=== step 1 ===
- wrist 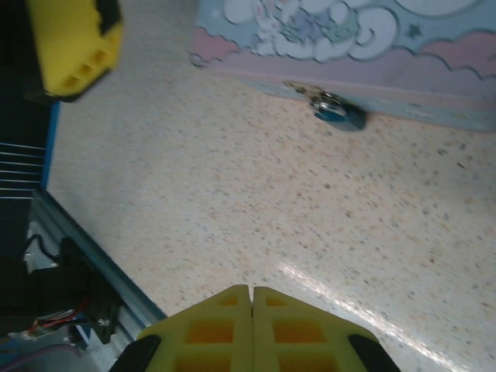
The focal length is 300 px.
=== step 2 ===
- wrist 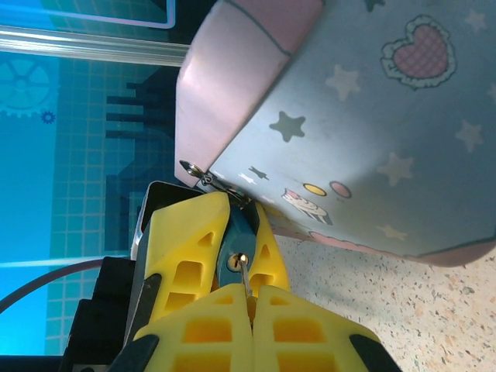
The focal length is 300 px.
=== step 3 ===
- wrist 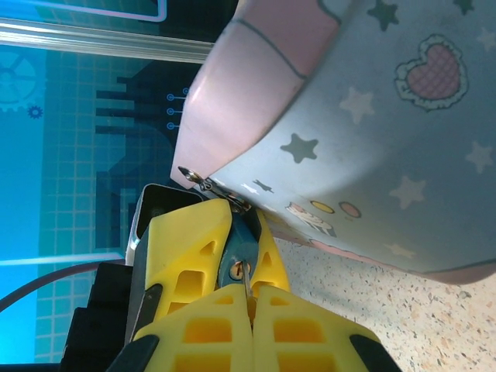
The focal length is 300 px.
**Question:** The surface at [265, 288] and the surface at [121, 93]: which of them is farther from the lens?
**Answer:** The surface at [121, 93] is farther.

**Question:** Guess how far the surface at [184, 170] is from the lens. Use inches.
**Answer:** About 5.0 inches from the camera.

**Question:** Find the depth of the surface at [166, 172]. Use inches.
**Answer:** Estimated at 28.8 inches.

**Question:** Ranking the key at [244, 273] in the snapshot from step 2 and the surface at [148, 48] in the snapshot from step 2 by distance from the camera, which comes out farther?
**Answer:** Looks like the surface at [148, 48] in the snapshot from step 2.

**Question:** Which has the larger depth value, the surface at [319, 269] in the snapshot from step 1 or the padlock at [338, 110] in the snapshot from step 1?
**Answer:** The surface at [319, 269] in the snapshot from step 1 is more distant.

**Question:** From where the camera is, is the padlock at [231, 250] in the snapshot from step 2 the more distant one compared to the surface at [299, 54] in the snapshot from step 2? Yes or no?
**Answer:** Yes

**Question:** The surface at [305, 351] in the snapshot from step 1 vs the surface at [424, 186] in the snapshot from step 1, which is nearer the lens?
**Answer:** The surface at [305, 351] in the snapshot from step 1 is nearer.

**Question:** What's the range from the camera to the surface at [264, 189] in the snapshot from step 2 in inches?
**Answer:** I'd estimate 3.8 inches.

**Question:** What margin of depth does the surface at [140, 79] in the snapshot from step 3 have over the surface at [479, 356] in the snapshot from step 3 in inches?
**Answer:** Looks like 23.7 inches.

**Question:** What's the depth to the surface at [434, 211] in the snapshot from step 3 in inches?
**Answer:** I'd say 2.3 inches.

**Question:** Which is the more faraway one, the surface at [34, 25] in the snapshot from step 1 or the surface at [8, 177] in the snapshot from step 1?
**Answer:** The surface at [8, 177] in the snapshot from step 1 lies farther out.

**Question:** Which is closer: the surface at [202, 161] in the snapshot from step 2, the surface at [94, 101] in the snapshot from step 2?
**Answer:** The surface at [202, 161] in the snapshot from step 2 is nearer the lens.

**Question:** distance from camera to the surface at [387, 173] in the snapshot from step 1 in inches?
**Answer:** The surface at [387, 173] in the snapshot from step 1 sits about 7.3 inches away.

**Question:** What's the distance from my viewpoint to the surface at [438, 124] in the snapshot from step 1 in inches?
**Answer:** Close to 6.6 inches.

